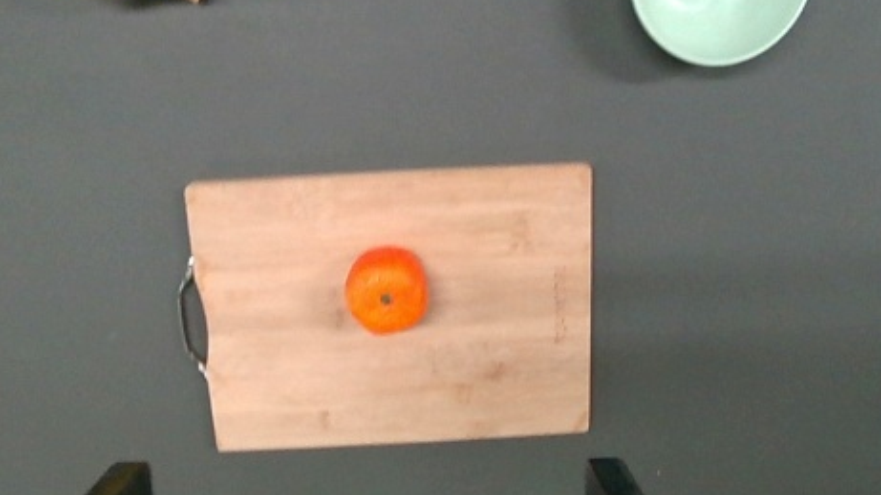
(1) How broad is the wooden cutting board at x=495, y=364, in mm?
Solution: Somewhere near 323 mm.
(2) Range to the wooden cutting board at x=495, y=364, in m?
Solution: Its depth is about 0.641 m.
